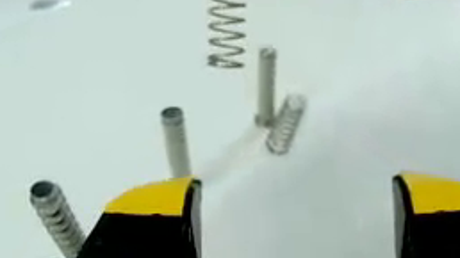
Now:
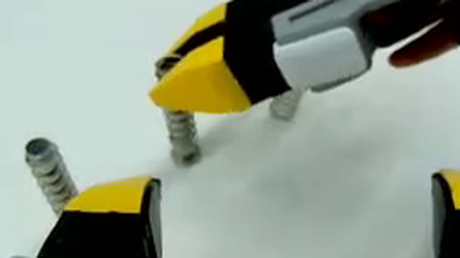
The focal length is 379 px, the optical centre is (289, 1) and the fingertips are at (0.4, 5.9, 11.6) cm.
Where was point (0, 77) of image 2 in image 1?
[0, 113]
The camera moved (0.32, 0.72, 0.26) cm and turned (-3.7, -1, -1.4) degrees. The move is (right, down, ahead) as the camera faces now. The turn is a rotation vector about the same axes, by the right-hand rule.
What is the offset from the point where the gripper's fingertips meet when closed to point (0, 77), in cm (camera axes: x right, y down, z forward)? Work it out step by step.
In image 1: (0, 113)
Lens distortion: too large to triangulate
Depth ≈ 22.6 cm
Right of the camera ≈ -22.4 cm
Down from the camera ≈ 5.9 cm
Offset = (right, down, depth) - fingertips = (-22.4, 5.9, 22.6) - (0.4, 5.9, 11.6) = (-22.8, 0.0, 11.0) cm
Between the fingers? no
